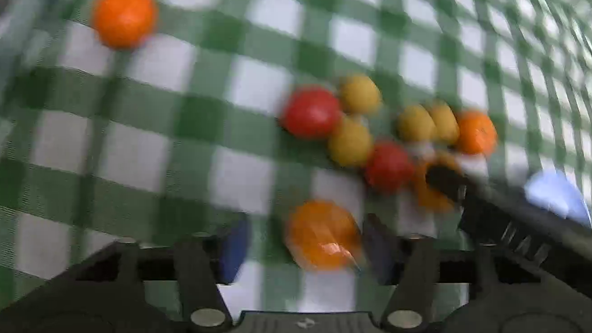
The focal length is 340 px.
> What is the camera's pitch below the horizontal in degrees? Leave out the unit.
67
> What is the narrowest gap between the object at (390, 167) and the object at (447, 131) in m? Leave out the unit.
0.05
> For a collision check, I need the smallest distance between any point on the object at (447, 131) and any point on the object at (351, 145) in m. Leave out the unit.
0.06
